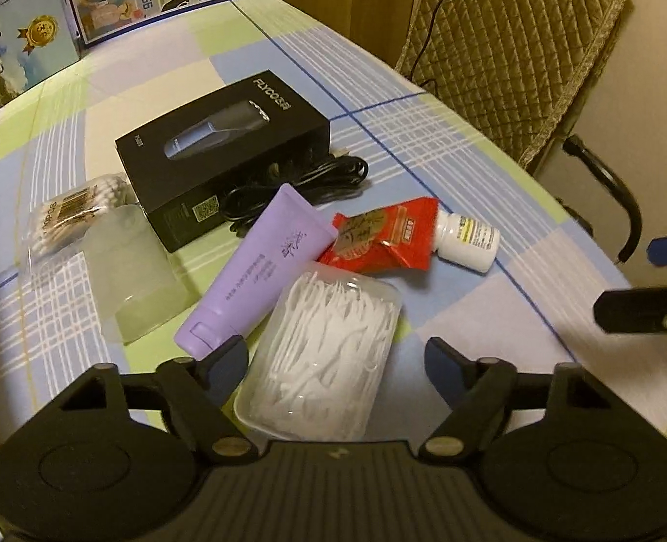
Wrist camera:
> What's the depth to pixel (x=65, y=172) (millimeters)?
approximately 241 millimeters
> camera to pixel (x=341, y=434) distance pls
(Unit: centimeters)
approximately 14.4 centimeters
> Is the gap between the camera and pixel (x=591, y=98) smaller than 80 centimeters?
yes
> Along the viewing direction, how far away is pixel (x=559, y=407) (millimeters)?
approximately 65 millimeters
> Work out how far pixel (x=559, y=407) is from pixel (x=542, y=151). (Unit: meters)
approximately 0.708 meters
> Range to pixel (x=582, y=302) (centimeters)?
approximately 19.8 centimeters
